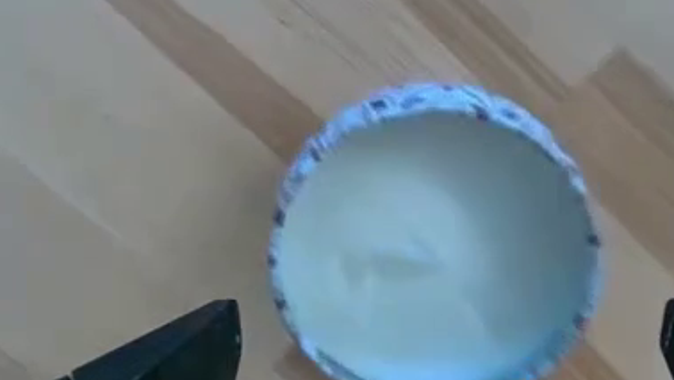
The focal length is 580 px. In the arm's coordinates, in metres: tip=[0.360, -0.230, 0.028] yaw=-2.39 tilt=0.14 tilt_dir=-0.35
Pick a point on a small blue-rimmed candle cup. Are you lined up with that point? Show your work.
Small blue-rimmed candle cup: at (434, 241)
Going straight down, the gripper lands at: (463, 307)
Offset right in the picture ≈ -0.005 m
Offset up in the picture ≈ 0.013 m
Picture right, in the arm's axes = (cos(yaw), sin(yaw)) = (cos(-2.39), sin(-2.39)) = (-0.731, -0.683)
Picture up, in the arm's axes = (-sin(yaw), cos(yaw)) = (0.683, -0.731)
Move = offset right · picture right + offset up · picture up = -0.005 · (-0.731, -0.683) + 0.013 · (0.683, -0.731) = (0.013, -0.006) m
Target = tip + move = (0.360, -0.230) + (0.013, -0.006) = (0.373, -0.236) m
Distance to move = √(0.013² + (-0.006)²) = 0.014 m
Lined up (within 0.02 m)? 0.014 < 0.02, so yes
